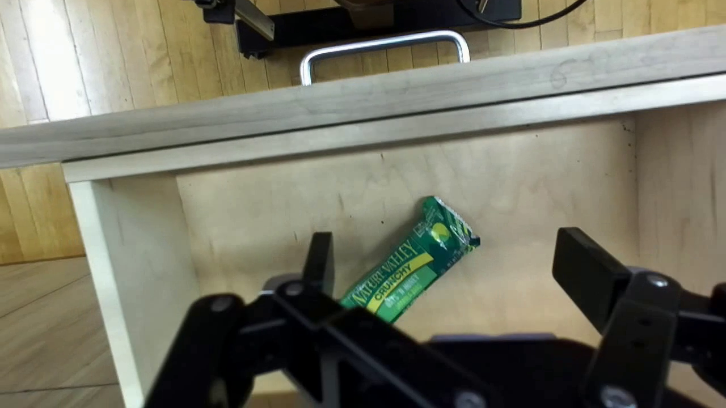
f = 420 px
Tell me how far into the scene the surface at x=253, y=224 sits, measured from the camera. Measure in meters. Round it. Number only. 0.33
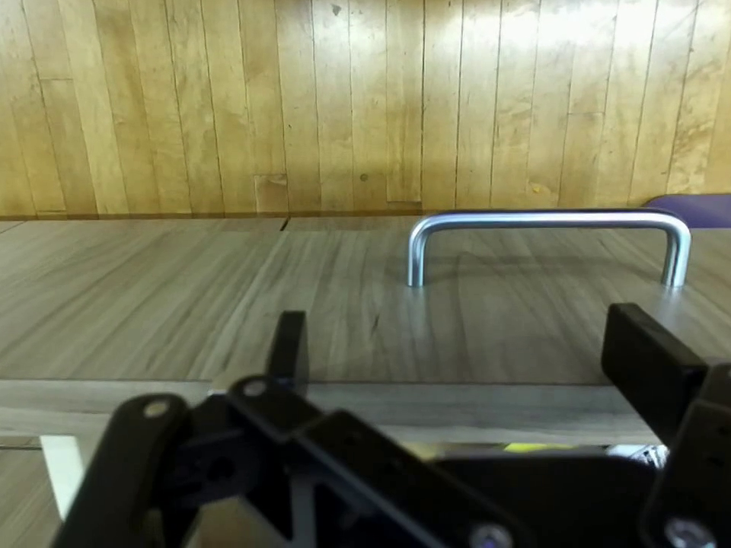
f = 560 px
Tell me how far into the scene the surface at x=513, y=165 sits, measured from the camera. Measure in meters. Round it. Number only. 0.89
